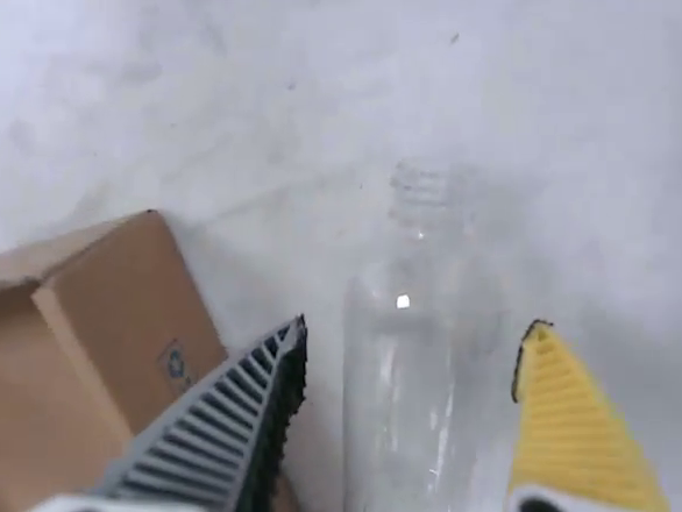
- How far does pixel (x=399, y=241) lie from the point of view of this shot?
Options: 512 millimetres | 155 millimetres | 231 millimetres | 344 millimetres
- 155 millimetres
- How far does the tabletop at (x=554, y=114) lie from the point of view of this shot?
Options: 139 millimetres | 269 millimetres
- 139 millimetres
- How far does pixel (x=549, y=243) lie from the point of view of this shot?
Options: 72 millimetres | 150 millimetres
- 150 millimetres
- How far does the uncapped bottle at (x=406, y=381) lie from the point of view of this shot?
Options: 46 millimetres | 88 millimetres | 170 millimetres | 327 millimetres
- 170 millimetres
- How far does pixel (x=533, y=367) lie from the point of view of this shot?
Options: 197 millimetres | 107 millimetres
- 107 millimetres
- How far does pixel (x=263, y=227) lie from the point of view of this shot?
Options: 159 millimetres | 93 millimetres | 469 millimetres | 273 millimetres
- 159 millimetres
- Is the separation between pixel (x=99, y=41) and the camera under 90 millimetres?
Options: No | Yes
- No
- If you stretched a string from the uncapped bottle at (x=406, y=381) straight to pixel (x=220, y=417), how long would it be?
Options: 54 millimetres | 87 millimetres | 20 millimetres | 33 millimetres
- 87 millimetres
